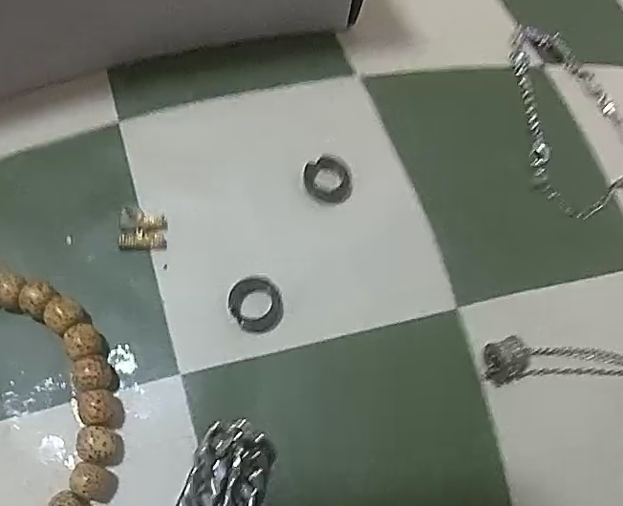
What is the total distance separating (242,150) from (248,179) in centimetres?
1.0

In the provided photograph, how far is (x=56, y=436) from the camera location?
128 mm

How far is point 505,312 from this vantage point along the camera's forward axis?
0.158 metres

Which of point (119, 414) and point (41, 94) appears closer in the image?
point (119, 414)

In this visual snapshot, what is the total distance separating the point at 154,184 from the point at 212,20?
0.189 ft

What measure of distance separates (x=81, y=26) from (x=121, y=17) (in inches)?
0.47

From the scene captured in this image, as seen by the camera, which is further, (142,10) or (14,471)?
(142,10)

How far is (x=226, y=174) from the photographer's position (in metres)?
0.164

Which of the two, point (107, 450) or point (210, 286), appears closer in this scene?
point (107, 450)

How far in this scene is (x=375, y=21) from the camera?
0.198 m

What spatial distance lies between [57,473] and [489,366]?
0.379 feet

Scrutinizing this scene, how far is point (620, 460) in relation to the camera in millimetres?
147

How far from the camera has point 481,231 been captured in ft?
0.549

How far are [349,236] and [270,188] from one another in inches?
0.99

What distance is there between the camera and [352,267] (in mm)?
157

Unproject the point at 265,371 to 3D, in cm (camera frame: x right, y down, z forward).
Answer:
(-1.1, 2.9, 14.2)

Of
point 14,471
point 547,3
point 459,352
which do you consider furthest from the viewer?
point 547,3

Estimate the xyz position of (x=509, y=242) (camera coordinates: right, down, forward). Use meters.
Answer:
(0.059, -0.006, 0.168)

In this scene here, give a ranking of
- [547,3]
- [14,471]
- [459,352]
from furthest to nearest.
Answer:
[547,3] → [459,352] → [14,471]

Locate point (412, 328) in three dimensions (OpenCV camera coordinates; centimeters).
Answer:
(2.7, 1.9, 15.2)

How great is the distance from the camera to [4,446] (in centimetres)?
12.5

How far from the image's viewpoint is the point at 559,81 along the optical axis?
0.200m

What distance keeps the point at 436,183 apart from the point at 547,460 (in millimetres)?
83
